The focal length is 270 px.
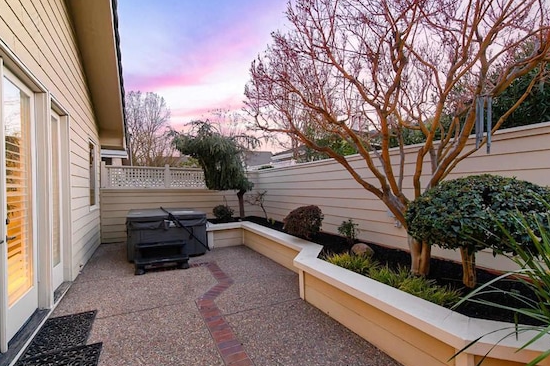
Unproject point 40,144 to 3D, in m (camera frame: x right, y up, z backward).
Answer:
(-2.71, 0.44, -3.03)

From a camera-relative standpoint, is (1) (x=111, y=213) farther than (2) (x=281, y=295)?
Yes

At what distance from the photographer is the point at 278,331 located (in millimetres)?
2698

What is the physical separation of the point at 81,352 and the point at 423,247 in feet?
11.5

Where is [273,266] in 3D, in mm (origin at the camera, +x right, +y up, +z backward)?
(-38, -1513, -4893)

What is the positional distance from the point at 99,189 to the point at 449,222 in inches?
285

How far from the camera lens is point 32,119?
2.87 metres

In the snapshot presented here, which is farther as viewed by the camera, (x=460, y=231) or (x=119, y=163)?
(x=119, y=163)

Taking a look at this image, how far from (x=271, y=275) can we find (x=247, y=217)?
12.2 feet

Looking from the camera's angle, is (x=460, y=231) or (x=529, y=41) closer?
(x=460, y=231)

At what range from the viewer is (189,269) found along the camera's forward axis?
186 inches

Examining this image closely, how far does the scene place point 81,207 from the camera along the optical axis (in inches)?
183

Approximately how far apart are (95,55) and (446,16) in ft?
18.3

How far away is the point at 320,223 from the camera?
15.8 ft

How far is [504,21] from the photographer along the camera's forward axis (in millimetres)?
2641

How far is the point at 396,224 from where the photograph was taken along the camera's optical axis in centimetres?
401

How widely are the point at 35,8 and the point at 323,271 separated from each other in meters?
4.28

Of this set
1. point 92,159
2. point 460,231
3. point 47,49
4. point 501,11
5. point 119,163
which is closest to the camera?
point 460,231

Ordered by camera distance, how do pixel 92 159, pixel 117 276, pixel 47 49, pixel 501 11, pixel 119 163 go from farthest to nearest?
pixel 119 163, pixel 92 159, pixel 117 276, pixel 47 49, pixel 501 11

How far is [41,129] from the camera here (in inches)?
120

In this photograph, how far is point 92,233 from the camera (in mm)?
5630

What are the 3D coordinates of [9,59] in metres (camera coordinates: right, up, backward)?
(-2.32, 1.07, -2.30)

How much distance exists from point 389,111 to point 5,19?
3.62 m
